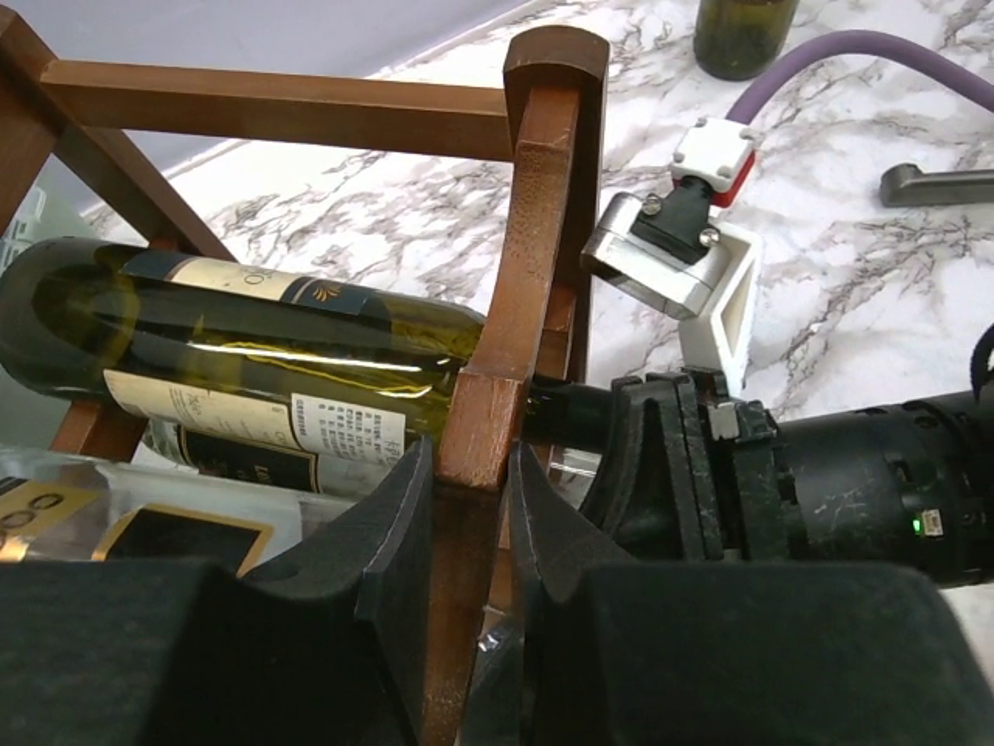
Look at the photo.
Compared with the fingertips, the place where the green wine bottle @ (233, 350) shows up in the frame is higher.
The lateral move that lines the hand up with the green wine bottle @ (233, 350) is 9.9 cm left.
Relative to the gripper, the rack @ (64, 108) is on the left.
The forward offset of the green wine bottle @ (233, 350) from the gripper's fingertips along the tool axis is 8.1 cm.
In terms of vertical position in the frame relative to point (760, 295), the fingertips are further down.
